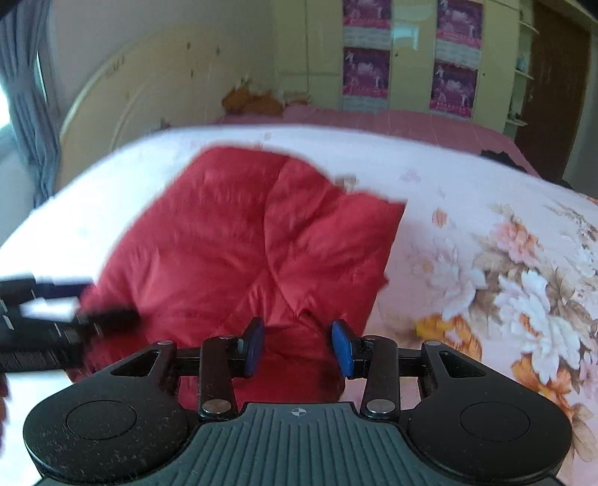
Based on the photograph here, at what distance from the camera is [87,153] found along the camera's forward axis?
708mm

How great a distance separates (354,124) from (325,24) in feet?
3.66

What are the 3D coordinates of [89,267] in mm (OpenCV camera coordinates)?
(-252, 9, 263)

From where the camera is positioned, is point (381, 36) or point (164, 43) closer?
point (164, 43)

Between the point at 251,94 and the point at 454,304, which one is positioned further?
the point at 251,94

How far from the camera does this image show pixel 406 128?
52.08 inches

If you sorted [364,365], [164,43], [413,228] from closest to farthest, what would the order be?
[364,365] < [413,228] < [164,43]

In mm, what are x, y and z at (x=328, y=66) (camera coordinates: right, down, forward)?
(228, -1590, 1893)

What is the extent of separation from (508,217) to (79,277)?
58.0 centimetres

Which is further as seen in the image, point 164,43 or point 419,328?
point 164,43

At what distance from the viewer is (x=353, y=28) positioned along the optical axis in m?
1.60

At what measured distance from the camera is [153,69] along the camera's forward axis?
2.816 feet

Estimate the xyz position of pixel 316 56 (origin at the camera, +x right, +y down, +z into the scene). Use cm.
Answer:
(13.0, -167.1, 185.1)

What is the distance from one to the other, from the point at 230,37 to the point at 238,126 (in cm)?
65.7

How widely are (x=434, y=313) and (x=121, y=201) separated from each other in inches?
17.73

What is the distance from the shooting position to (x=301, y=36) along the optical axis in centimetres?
175.3

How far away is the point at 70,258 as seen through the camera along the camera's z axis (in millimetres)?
274

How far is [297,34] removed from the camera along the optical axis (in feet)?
5.71

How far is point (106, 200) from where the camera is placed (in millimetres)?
377

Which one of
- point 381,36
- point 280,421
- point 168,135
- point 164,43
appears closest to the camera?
point 280,421

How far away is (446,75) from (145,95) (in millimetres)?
2113

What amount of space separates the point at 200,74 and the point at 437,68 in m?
1.76

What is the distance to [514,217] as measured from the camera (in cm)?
33.2
